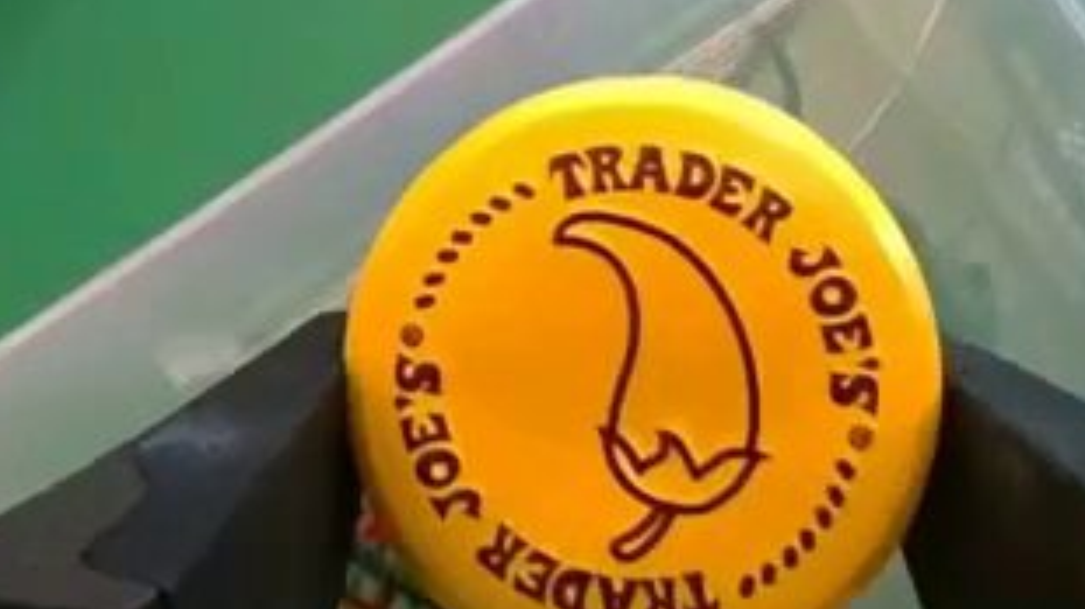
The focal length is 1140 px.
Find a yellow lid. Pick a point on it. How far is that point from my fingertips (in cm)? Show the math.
Where the fingertips would meet: at (630, 374), depth ≈ 11.0 cm
Yellow lid: at (642, 369), depth ≈ 8.9 cm
Ahead = object depth - fingertip depth = 8.9 - 11.0 = -2.1 cm
Right of the fingertips ≈ -0.1 cm
Down from the fingertips ≈ -0.4 cm
Total distance = √(ahead² + right² + down²) = √((-2.1)² + (-0.1)² + (-0.4)²) = 2.1 cm
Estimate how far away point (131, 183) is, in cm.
21.1
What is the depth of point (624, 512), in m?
0.088
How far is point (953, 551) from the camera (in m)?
0.089
